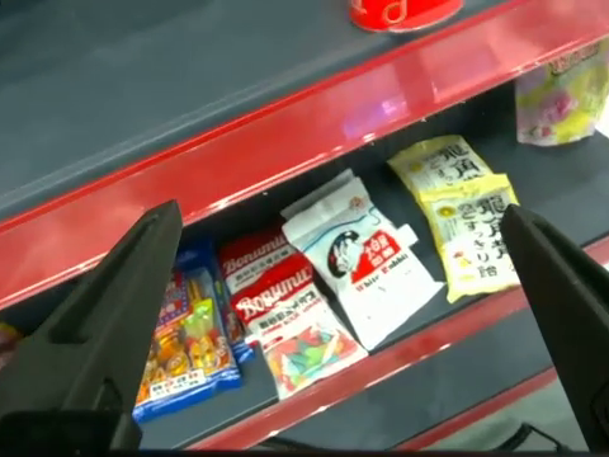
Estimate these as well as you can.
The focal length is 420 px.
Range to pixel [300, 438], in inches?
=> It's about 34.1 in away.
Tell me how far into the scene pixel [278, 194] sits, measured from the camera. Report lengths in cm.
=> About 68.8 cm.
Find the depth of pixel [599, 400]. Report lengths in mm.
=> 85 mm from the camera.
